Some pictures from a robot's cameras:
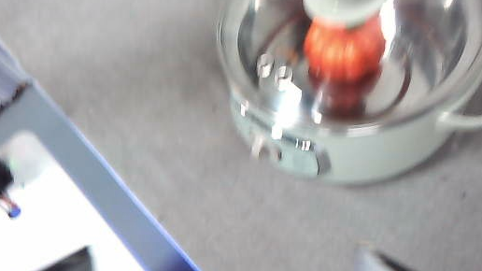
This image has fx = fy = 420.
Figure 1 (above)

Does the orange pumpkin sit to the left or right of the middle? right
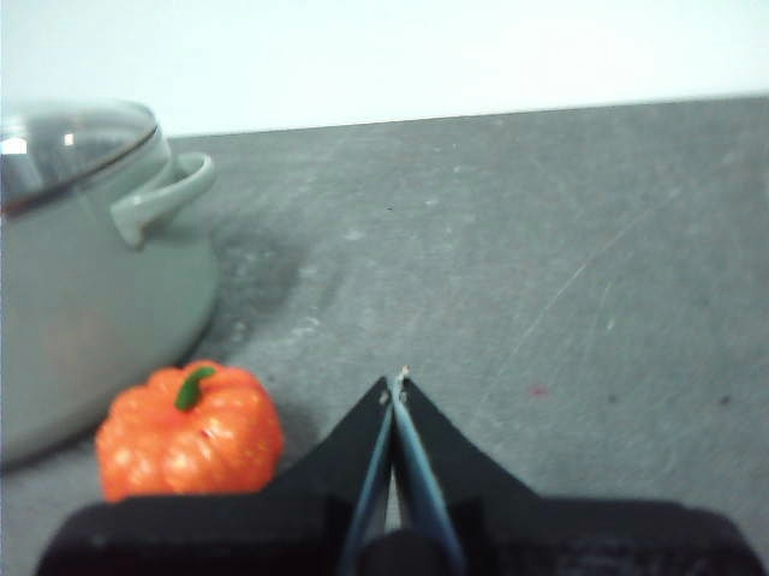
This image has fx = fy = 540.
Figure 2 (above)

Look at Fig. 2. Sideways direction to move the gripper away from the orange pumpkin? right
